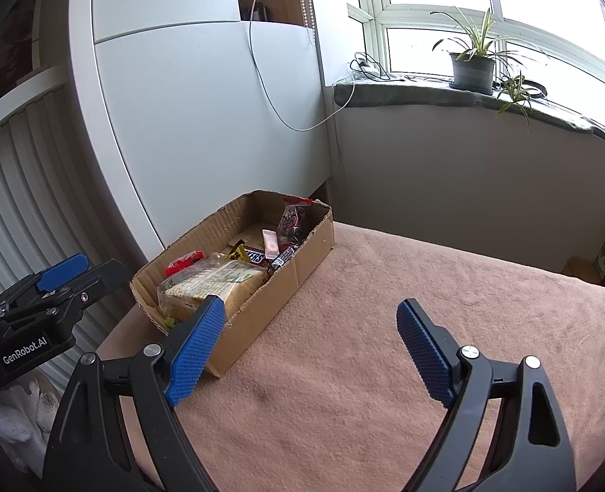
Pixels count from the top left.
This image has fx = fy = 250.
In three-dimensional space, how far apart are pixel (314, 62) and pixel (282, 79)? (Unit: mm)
180 mm
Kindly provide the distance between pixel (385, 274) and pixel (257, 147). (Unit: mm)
385 mm
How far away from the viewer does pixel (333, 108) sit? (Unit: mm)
683 mm
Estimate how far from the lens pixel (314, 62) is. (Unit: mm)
594 mm
